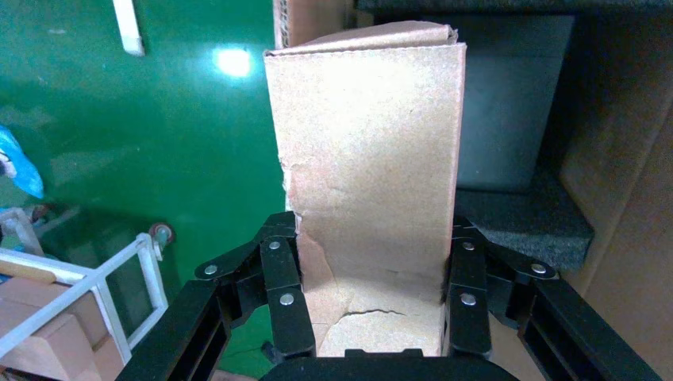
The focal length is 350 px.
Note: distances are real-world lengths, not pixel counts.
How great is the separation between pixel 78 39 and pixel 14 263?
2.630ft

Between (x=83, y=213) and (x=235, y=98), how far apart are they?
3.630 feet

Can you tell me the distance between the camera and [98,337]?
1165mm

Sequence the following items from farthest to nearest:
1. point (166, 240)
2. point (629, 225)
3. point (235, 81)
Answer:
point (166, 240), point (235, 81), point (629, 225)

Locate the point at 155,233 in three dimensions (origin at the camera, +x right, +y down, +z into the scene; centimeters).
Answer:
(-76.9, 16.5, 144.9)

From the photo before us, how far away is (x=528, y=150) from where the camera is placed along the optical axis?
441 mm

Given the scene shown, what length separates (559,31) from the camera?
374mm

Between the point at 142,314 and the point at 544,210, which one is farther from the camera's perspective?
the point at 142,314

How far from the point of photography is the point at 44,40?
3.897 ft

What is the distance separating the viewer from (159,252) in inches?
55.85

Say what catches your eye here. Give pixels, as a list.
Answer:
- small box [369,182]

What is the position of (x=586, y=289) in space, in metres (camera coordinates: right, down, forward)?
(0.277, 0.106, 0.381)

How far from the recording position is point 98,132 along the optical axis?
1.336 meters

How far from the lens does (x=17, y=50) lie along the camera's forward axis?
1239 millimetres

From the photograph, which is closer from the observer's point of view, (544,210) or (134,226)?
(544,210)

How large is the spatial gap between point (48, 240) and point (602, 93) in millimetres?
2387

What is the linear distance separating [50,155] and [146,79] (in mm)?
716

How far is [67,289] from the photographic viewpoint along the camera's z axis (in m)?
1.146
